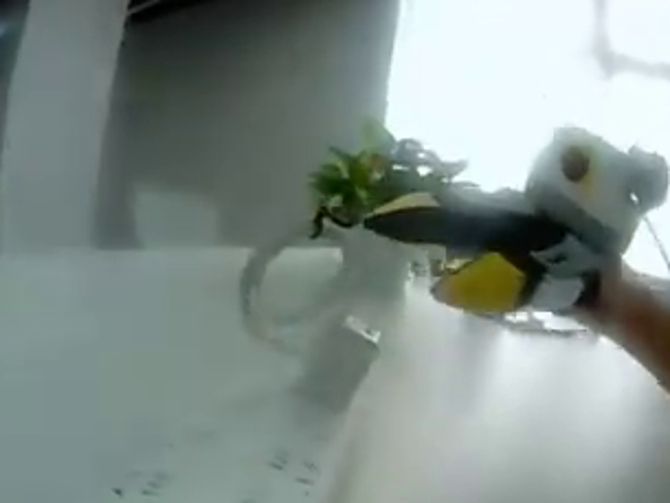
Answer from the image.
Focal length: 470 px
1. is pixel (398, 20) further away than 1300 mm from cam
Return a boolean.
True
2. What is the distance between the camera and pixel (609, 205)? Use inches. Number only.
9.7
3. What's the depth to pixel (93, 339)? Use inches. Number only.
15.4
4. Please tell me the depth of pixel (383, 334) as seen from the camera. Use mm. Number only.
587
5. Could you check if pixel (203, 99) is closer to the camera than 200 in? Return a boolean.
True
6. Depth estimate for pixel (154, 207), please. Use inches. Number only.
53.3
